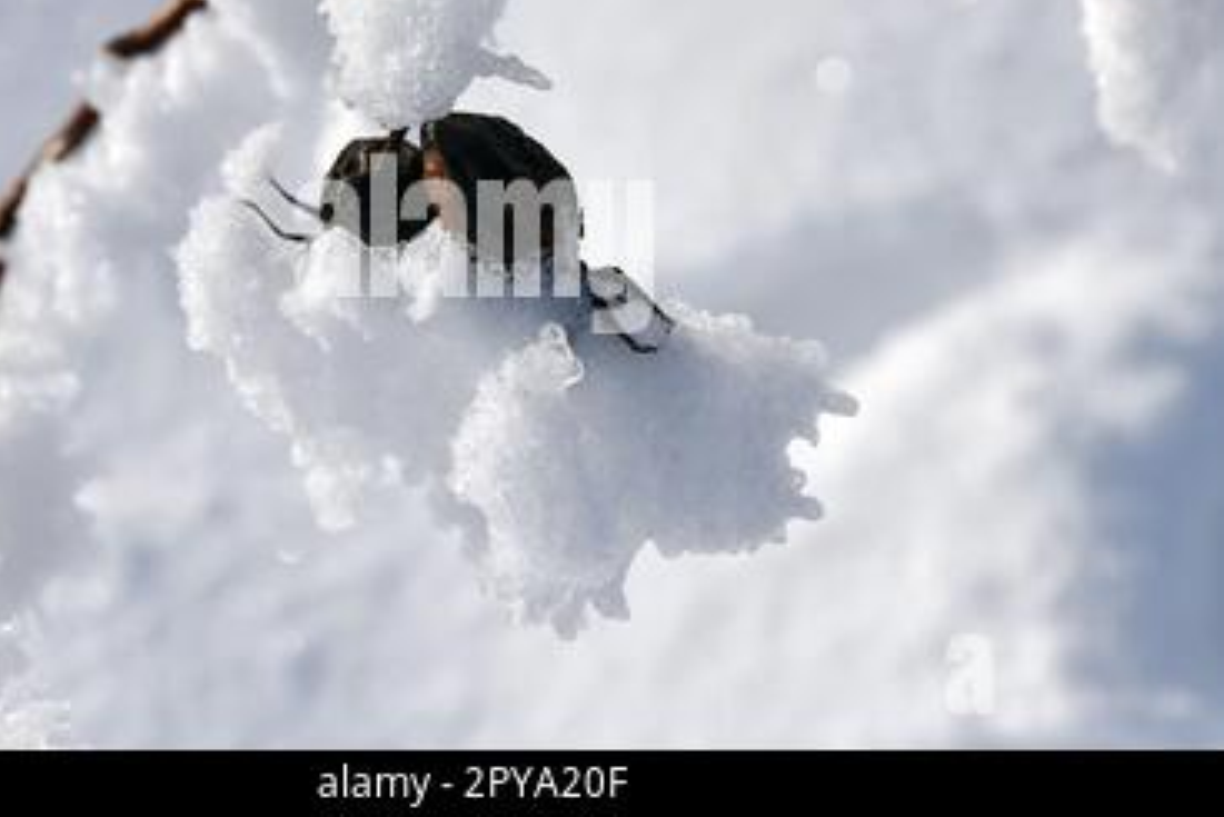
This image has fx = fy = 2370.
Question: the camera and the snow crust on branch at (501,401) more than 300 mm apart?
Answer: No.

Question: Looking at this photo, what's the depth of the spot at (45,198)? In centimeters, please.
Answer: 25.0 cm.

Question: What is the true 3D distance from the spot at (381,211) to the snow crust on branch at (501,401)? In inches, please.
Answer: 0.6 in.

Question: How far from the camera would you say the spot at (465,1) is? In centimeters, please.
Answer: 15.1 cm.

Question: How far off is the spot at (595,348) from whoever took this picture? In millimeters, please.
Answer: 157 mm.

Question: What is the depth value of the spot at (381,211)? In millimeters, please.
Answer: 155 mm.

